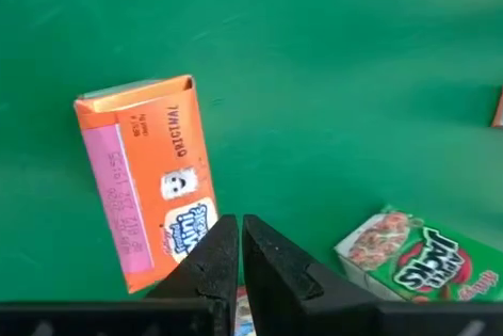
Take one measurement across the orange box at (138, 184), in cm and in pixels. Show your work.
True size ≈ 4.0 cm
Opposite edges: (100, 195), (208, 165)
Apparent size = √((208 − 100)² + (195 − 165)²) = 112 px
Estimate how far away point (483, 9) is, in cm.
33.9
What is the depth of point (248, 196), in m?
0.28
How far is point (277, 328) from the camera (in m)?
0.07
